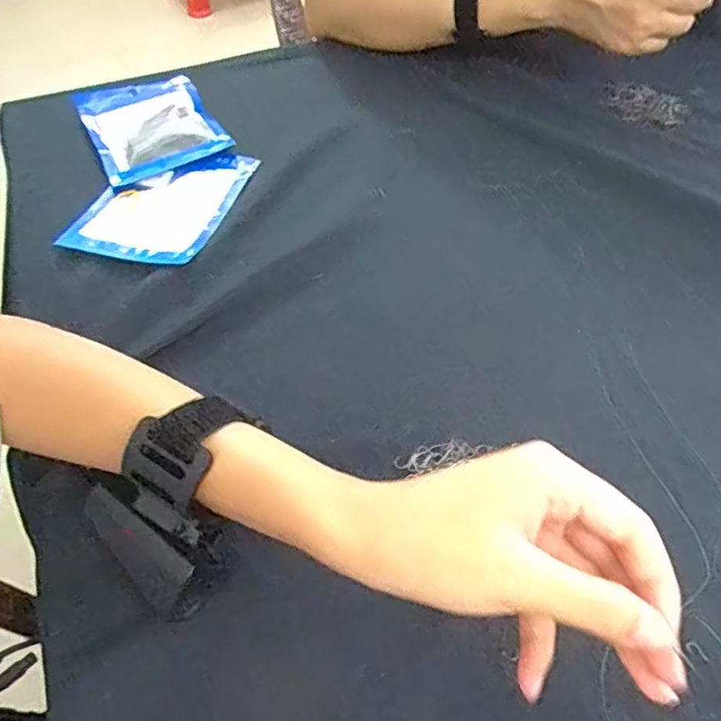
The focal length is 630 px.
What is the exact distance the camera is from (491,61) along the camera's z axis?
1.788 ft

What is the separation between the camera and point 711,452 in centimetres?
33.6

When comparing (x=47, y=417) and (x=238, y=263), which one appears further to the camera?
(x=238, y=263)

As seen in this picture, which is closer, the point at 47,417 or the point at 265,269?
the point at 47,417

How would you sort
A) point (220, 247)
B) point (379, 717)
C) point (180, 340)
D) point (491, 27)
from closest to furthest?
point (379, 717) → point (180, 340) → point (220, 247) → point (491, 27)

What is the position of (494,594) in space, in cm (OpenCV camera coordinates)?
(4.4, 7.7, 20.7)

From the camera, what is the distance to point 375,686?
297 mm

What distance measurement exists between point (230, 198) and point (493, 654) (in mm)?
360

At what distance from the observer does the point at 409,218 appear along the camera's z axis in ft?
1.542

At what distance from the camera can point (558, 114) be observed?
1.704 ft

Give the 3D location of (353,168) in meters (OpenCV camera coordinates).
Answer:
(-0.005, -0.150, 0.492)

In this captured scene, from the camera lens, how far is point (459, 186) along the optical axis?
0.476 metres

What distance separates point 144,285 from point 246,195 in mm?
115

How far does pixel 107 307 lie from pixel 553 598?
0.322m

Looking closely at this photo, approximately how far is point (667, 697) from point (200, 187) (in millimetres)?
434

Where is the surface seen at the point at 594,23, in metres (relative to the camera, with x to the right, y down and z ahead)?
(0.181, -0.260, 0.480)

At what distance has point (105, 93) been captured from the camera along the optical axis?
558 millimetres

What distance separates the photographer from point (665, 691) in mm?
224

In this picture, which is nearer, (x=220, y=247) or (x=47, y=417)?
(x=47, y=417)

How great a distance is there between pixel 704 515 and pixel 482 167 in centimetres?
29.2

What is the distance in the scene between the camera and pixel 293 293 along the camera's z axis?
41.5cm

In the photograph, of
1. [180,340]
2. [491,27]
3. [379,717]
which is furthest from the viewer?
[491,27]

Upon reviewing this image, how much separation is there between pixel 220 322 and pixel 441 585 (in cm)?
24.4
